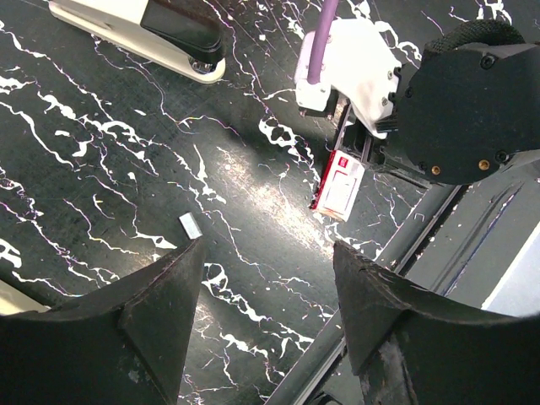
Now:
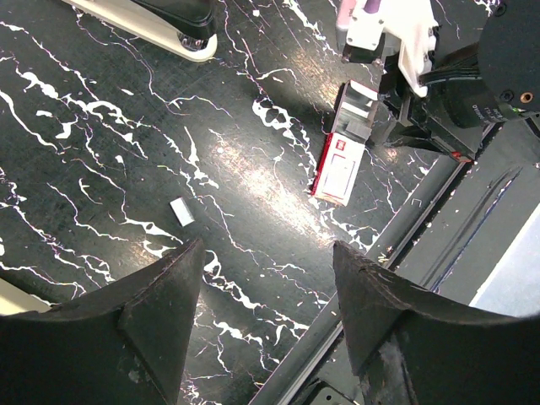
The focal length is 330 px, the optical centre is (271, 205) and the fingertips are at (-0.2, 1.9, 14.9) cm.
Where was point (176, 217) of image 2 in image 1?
[184, 231]
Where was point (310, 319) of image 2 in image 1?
[314, 332]
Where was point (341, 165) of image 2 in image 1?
[342, 182]
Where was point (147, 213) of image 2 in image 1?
[157, 228]
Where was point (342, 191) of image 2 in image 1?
[343, 206]
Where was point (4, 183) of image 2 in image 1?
[23, 199]
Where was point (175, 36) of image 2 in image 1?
[185, 60]
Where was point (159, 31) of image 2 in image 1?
[171, 56]
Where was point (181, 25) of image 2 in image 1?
[192, 51]
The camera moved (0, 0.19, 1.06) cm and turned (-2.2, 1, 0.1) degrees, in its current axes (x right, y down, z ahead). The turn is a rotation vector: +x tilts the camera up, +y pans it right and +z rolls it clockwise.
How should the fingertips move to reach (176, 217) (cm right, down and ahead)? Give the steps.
Same point in image 1: (184, 231)
Lens distortion: small
Corrected for the turn = (184, 231) rotated by (2.2, -1, -0.1) degrees = (178, 219)
Parallax in x = 178 - 176 = 2 px, too small to triangulate
Estimated depth ≈ 31.0 cm
Right of the camera = (x - centre x) · depth / focal length = (176 - 271) · 31.0 / 330 = -8.9 cm
Down from the camera = (y - centre y) · depth / focal length = (217 - 205) · 31.0 / 330 = 1.1 cm
Offset = (right, down, depth) - fingertips = (-8.9, 1.1, 31.0) - (-0.2, 1.9, 14.9) = (-8.7, -0.8, 16.1) cm
Between the fingers? no
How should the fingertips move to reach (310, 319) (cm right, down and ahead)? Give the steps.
Same point in image 1: (314, 332)
Lens distortion: small
Corrected for the turn = (314, 332) rotated by (2.2, -1, -0.1) degrees = (308, 317)
Parallax in x = 308 - 310 = -2 px, too small to triangulate
Estimated depth ≈ 35.9 cm
Right of the camera = (x - centre x) · depth / focal length = (310 - 271) · 35.9 / 330 = 4.2 cm
Down from the camera = (y - centre y) · depth / focal length = (319 - 205) · 35.9 / 330 = 12.4 cm
Offset = (right, down, depth) - fingertips = (4.2, 12.4, 35.9) - (-0.2, 1.9, 14.9) = (4.4, 10.5, 21.0) cm
Between the fingers? no
